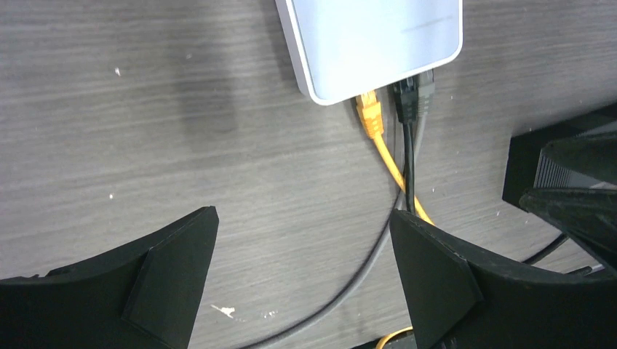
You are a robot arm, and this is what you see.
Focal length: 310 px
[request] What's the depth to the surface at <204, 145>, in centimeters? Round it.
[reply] 19 cm.
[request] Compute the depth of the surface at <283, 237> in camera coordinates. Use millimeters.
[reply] 238 mm.
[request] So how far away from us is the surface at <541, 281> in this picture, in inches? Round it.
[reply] 2 in.
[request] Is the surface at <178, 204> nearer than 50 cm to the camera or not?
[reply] Yep.
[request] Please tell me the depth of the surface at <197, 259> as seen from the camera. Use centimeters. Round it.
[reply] 12 cm.
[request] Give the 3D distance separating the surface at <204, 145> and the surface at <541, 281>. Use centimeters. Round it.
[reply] 17 cm.
